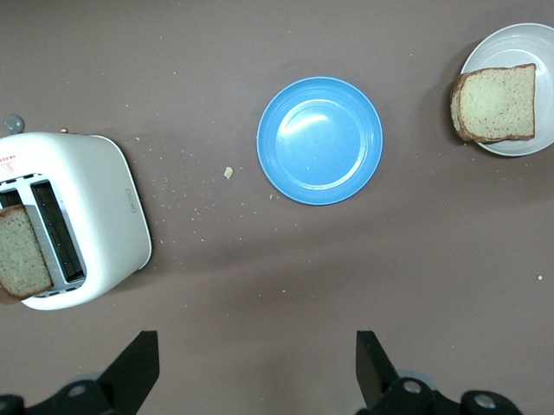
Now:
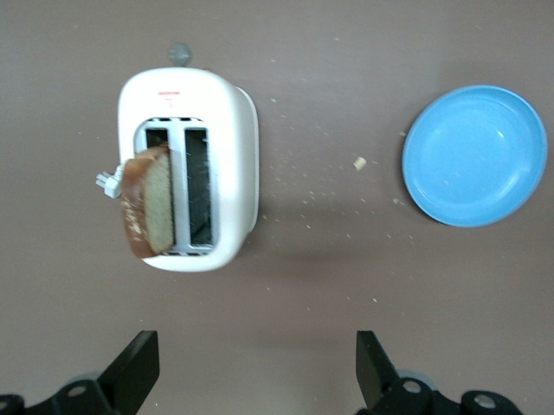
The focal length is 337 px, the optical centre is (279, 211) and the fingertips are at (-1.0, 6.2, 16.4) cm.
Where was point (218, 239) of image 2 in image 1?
[86, 270]
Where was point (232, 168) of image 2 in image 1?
[80, 207]
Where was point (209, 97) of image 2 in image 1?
[41, 153]
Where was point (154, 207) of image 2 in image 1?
[7, 256]
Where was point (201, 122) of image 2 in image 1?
[41, 175]
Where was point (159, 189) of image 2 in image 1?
[14, 241]
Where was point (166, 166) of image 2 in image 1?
[22, 220]
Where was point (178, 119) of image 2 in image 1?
[22, 178]
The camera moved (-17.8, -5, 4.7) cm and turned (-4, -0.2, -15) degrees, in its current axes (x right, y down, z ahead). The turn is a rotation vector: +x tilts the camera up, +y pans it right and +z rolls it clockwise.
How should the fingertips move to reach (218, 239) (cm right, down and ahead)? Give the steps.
Match in image 1: (86, 270)
Lens distortion: small
Without the rotation = (86, 270) rotated by (4, 0.2, 15) degrees = (83, 195)
Shift in x = 83 − 218 = -135 px
Pixels from centre = 83 − 279 = -196 px
Depth = (focal length × move right − pixels from centre × move ahead) ÷ shift = (337 × (-17.8) − (-196) × 4.7) ÷ (-135) = (-5998.6 − (-921.2)) ÷ (-135) = -5077.4 ÷ (-135) = 37.6 cm
Right of the camera = (x − centre x) × depth ÷ focal length = (218 − 279) × 37.6 ÷ 337 = -6.8 cm
Down from the camera = (y − centre y) × depth ÷ focal length = (239 − 211) × 37.6 ÷ 337 = 3.1 cm
Offset = (right, down, depth) − fingertips = (-6.8, 3.1, 37.6) − (-1.0, 6.2, 16.4) = (-5.8, -3.1, 21.2) cm
Would closing now pinch that exact spot? no
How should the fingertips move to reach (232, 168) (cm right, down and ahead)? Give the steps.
Match in image 1: (80, 207)
Lens distortion: small
Without the rotation = (80, 207) rotated by (4, 0.2, 15) degrees = (91, 132)
Shift in x = 91 − 232 = -141 px
Pixels from centre = 91 − 279 = -188 px
Depth = (focal length × move right − pixels from centre × move ahead) ÷ shift = (337 × (-17.8) − (-188) × 4.7) ÷ (-141) = (-5998.6 − (-883.6)) ÷ (-141) = -5115 ÷ (-141) = 36.3 cm
Right of the camera = (x − centre x) × depth ÷ focal length = (232 − 279) × 36.3 ÷ 337 = -5.1 cm
Down from the camera = (y − centre y) × depth ÷ focal length = (168 − 211) × 36.3 ÷ 337 = -4.6 cm
Offset = (right, down, depth) − fingertips = (-5.1, -4.6, 36.3) − (-1.0, 6.2, 16.4) = (-4.1, -10.8, 19.9) cm
Would closing now pinch that exact spot? no
